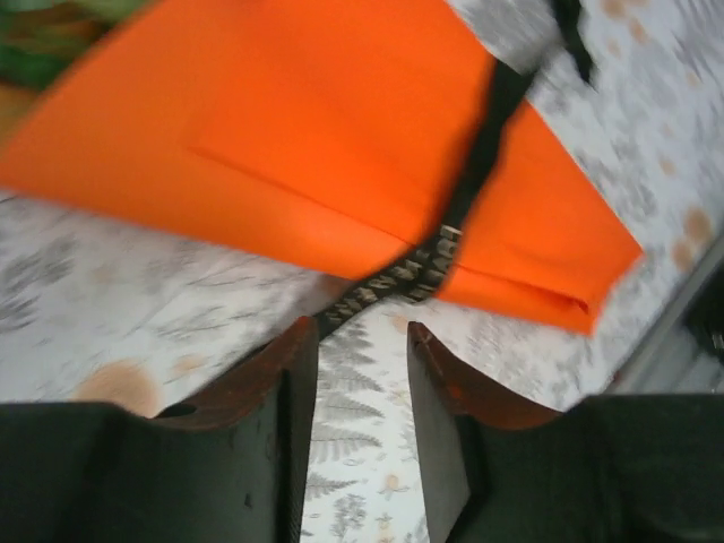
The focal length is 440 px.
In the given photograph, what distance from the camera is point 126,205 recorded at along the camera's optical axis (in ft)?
0.775

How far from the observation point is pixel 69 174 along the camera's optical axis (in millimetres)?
226

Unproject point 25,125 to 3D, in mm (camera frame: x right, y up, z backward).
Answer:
(-169, 75, -223)

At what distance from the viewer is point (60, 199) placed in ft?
0.741

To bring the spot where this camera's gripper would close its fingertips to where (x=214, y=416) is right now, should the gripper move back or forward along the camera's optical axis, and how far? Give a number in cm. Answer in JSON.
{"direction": "back", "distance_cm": 8.0}

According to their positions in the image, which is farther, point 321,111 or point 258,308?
point 258,308

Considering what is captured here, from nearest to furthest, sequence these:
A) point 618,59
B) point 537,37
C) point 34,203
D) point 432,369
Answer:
1. point 432,369
2. point 34,203
3. point 537,37
4. point 618,59

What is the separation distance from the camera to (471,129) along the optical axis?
0.329m

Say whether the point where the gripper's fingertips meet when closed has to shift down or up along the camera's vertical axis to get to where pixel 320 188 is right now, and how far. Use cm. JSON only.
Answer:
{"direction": "up", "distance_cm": 7.1}

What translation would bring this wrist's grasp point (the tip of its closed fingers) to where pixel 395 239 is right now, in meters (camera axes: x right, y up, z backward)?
(0.023, 0.040, -0.136)

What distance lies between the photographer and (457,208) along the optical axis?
0.296m

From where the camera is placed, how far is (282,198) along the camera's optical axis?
0.264 meters

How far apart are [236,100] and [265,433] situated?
230 millimetres

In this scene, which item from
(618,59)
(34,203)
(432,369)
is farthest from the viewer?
(618,59)

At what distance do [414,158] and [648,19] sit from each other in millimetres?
371

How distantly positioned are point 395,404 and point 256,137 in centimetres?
20.4

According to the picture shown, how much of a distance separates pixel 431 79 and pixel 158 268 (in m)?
0.235

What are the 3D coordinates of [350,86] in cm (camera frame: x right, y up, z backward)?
(-0.5, 12.3, -29.3)

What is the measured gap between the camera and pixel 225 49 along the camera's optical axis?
0.858ft

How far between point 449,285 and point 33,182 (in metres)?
0.242

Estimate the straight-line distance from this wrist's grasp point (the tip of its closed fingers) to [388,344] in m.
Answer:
0.180

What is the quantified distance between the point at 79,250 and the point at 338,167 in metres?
0.170

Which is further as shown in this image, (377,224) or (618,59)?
(618,59)

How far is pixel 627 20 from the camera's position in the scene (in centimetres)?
45.7

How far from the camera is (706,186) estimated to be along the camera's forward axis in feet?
1.493

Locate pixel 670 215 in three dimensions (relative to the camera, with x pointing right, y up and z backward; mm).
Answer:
(308, 56, -432)

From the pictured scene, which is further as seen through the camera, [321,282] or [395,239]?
[321,282]
